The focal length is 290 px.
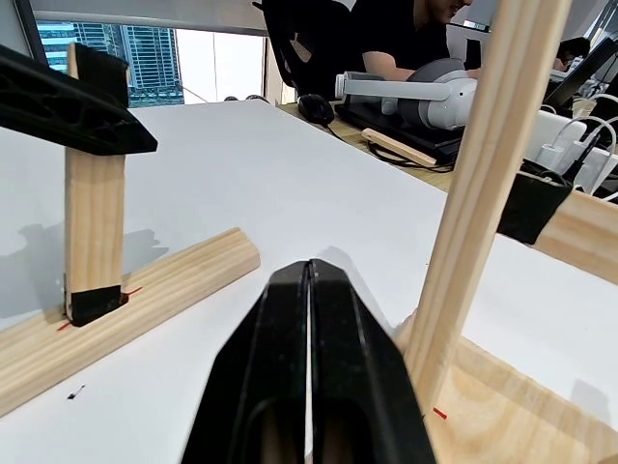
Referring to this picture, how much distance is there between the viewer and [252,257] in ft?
0.77

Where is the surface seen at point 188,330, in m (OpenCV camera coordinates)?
(-0.080, 0.054, 0.196)

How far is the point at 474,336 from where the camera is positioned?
0.721ft

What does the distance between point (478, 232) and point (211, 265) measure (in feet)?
0.58

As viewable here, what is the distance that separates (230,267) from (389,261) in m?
0.14

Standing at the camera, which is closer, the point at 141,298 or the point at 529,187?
the point at 529,187

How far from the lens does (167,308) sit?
195 millimetres

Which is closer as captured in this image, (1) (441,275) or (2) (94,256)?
(1) (441,275)

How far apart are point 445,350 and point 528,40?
0.12 metres

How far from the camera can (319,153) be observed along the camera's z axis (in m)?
0.45

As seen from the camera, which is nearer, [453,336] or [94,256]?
[453,336]

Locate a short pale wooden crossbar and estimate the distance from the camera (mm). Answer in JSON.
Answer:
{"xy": [93, 226], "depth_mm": 162}

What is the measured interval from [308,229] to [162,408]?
7.45 inches

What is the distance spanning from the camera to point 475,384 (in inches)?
6.60

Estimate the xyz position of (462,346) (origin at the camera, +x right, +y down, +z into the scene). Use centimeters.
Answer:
(9.6, 6.1, 18.4)

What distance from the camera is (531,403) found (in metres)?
0.17

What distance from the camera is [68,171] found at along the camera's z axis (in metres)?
0.15

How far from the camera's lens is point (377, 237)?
29.9 cm
